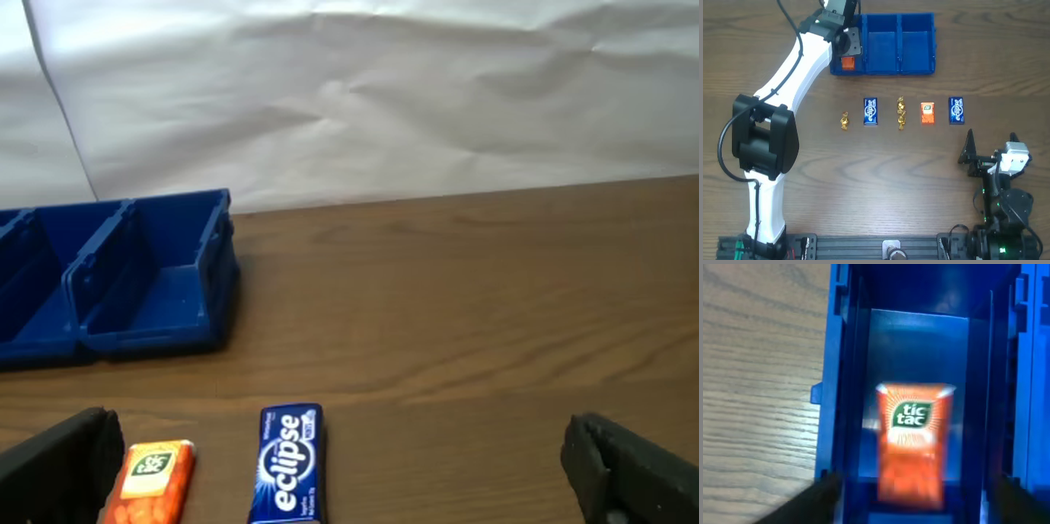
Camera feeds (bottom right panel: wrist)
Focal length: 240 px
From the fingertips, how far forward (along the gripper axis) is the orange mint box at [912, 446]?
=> 2.0 in
